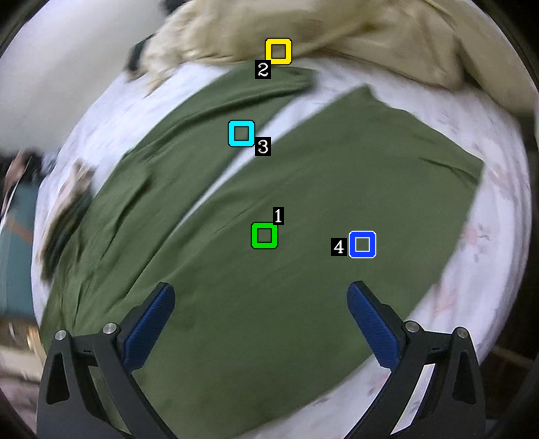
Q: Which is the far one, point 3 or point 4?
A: point 3
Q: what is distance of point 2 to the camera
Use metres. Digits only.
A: 0.306
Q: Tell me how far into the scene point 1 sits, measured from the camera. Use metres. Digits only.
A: 0.197
